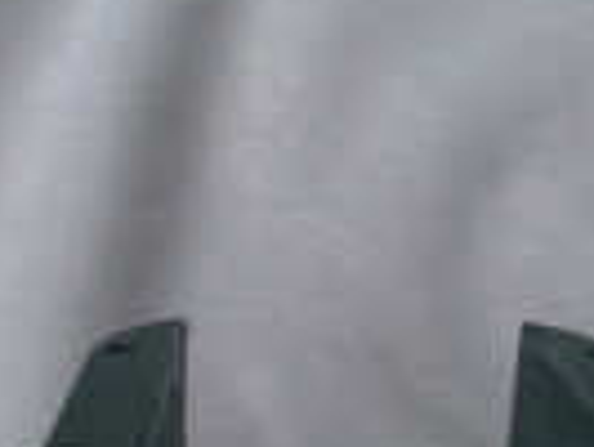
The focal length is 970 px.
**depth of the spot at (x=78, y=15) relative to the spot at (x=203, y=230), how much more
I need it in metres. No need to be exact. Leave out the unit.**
0.03

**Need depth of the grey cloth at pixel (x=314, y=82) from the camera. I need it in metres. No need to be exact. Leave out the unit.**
0.18

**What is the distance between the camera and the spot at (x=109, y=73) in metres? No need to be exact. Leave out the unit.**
0.18

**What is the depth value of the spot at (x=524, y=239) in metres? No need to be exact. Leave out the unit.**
0.16

